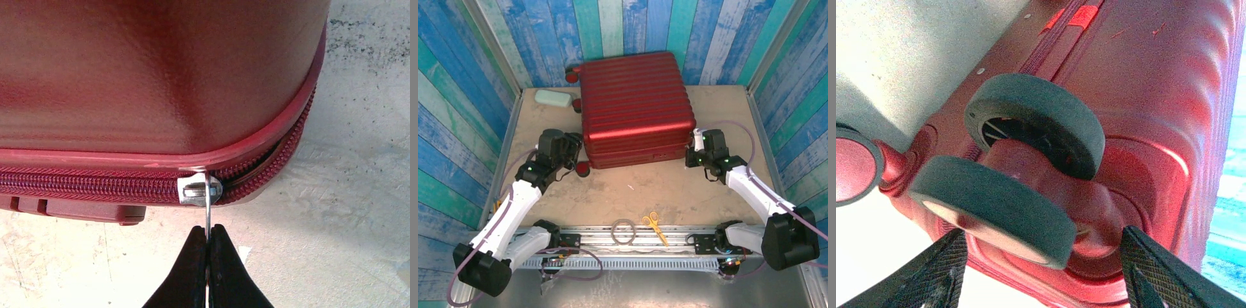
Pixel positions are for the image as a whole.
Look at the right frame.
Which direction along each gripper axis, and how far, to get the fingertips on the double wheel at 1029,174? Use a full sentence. In the end effector's own frame, reaching the double wheel at 1029,174 takes a move of 5 millimetres left, 27 millimetres up and 4 millimetres forward.
